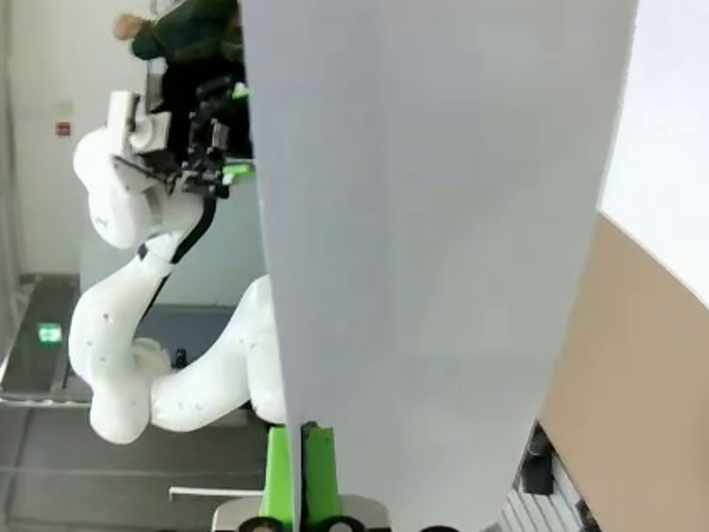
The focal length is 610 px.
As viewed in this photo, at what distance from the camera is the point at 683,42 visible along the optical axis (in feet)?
1.345

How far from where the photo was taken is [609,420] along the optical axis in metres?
0.497

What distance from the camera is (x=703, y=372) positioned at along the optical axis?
1.296 feet

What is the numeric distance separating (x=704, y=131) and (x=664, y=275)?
119 millimetres

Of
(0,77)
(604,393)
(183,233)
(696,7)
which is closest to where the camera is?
(696,7)

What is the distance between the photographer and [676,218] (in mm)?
430

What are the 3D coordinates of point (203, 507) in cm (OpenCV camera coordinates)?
(-87.4, 142.7, 328.5)

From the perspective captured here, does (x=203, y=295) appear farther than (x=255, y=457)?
Yes

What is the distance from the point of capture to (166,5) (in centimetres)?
371.3

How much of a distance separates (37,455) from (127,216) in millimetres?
3237

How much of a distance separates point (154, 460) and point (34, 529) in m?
0.909

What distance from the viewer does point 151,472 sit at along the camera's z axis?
341.1 cm

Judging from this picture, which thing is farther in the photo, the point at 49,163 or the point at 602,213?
the point at 49,163

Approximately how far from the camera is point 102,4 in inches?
142.52

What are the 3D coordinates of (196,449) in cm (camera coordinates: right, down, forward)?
(-100.7, 118.3, 367.7)

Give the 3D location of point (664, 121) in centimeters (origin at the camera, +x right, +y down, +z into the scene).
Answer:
(25.5, -11.8, 44.0)

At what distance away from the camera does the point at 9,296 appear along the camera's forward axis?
14.217 ft

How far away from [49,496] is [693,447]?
11.598 feet

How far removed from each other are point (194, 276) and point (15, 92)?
6.643 feet

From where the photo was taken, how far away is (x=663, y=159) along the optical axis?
444mm

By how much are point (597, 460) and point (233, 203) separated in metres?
4.181

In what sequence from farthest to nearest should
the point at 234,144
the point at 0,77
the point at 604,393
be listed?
the point at 0,77 > the point at 234,144 > the point at 604,393

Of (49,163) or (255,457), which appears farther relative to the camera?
(49,163)
